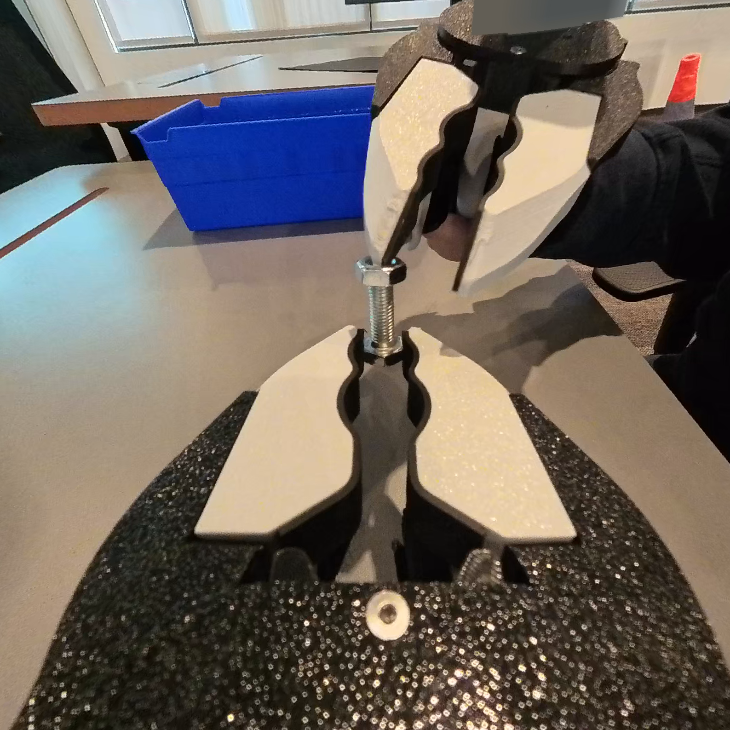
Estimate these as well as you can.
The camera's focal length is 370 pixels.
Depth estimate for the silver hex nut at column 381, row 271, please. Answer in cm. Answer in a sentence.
Along the camera's viewing axis, the silver hex nut at column 381, row 271 is 10.8 cm out.

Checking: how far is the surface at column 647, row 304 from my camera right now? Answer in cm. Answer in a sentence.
Relative to the camera, the surface at column 647, row 304 sits at a depth of 132.4 cm.

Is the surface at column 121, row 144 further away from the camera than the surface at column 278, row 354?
yes

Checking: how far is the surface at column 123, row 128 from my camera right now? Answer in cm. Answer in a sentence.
The surface at column 123, row 128 has a depth from the camera of 77.9 cm.

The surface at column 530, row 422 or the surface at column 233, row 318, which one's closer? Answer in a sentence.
Of the surface at column 233, row 318 and the surface at column 530, row 422, the camera is closer to the surface at column 530, row 422.

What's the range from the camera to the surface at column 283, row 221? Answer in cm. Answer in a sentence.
The surface at column 283, row 221 is at a depth of 42.9 cm.

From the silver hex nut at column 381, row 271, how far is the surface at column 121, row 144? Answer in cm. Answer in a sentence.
The direct distance between the silver hex nut at column 381, row 271 and the surface at column 121, row 144 works out to 427.6 cm.

